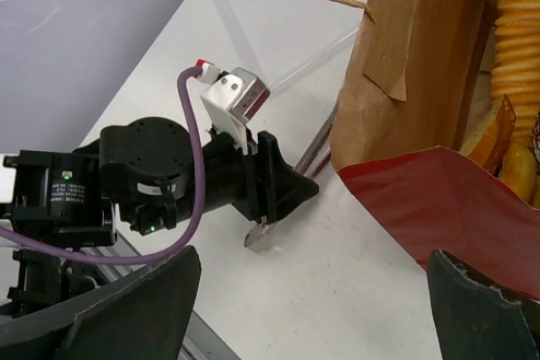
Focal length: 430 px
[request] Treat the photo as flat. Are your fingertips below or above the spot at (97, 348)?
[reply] above
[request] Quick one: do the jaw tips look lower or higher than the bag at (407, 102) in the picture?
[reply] lower
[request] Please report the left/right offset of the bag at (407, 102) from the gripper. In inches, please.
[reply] right 2.3 inches
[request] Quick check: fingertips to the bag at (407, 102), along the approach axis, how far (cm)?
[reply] 17.0 centimetres
